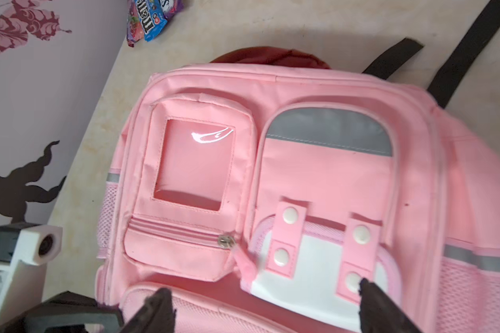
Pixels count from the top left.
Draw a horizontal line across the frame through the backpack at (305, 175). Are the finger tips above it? no
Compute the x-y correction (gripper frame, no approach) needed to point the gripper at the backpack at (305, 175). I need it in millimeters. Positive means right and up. 32, -33
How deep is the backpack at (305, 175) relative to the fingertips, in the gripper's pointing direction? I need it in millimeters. 137
